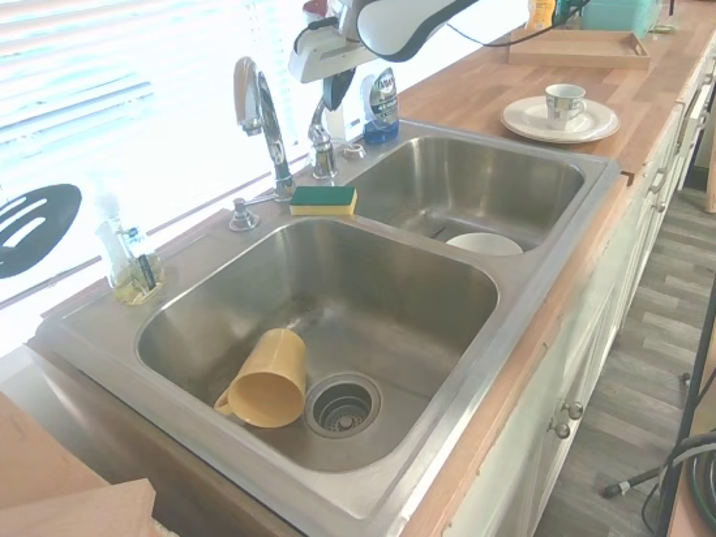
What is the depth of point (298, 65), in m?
0.74
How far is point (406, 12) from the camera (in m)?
0.59
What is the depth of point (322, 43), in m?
0.73
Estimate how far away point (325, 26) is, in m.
0.72
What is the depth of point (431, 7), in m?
0.58
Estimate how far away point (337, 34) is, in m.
0.74
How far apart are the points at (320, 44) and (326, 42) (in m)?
0.01
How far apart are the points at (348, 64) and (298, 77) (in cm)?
9.5
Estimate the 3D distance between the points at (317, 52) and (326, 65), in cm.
3.9
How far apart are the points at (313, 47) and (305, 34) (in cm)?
2.0
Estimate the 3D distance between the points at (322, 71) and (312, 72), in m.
0.02
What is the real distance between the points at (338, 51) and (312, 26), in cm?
6.9
